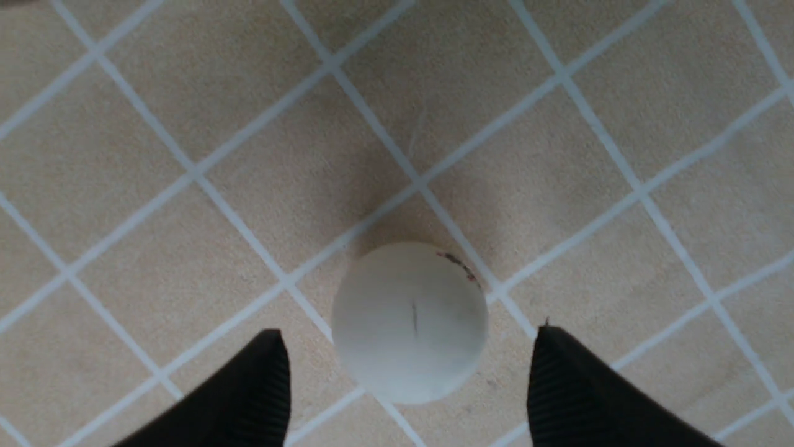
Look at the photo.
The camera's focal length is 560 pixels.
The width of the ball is 4cm.
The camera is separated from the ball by 13cm.
